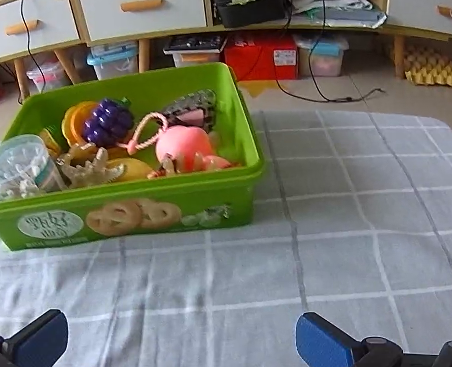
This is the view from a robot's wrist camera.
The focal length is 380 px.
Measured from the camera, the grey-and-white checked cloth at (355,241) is 30.8 cm away.
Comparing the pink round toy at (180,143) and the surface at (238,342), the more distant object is the pink round toy at (180,143).
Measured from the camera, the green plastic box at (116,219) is 30.1 cm away.
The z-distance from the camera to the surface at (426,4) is 97.3 cm.
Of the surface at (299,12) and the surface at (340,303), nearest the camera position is the surface at (340,303).
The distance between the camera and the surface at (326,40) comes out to 112.1 cm.
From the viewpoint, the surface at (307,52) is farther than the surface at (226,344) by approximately 89.4 cm.
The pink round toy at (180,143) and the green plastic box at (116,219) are 9.0 cm apart.
